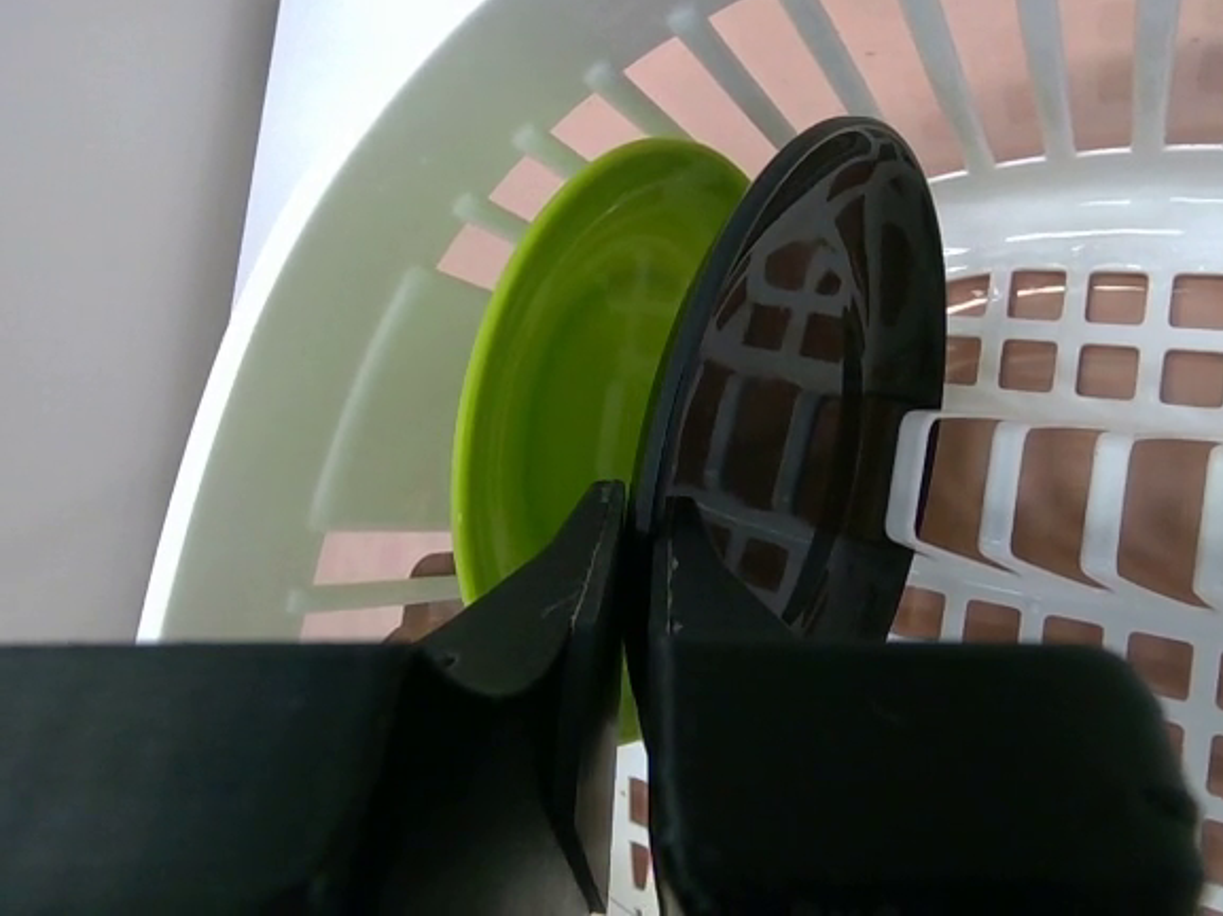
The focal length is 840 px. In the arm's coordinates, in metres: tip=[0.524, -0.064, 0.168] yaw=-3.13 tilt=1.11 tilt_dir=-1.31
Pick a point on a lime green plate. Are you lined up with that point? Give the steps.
Lime green plate: pixel (581, 312)
Where the gripper would land if it went straight down: (851, 532)
Gap right in the picture ≈ -0.027 m
Gap up in the picture ≈ 0.045 m
Picture right, in the arm's axes = (cos(yaw), sin(yaw)) = (cos(-3.13), sin(-3.13)) = (-1.000, -0.012)
Picture up, in the arm's axes = (-sin(yaw), cos(yaw)) = (0.012, -1.000)
Move = gap right × picture right + gap up × picture up = -0.027 × (-1.000, -0.012) + 0.045 × (0.012, -1.000) = (0.028, -0.045) m
Goal = tip + move = (0.524, -0.064) + (0.028, -0.045) = (0.552, -0.109) m
Length of the move = √(0.028² + (-0.045)²) = 0.053 m
Lined up (within 0.02 m)? 0.053 ≥ 0.02, so no
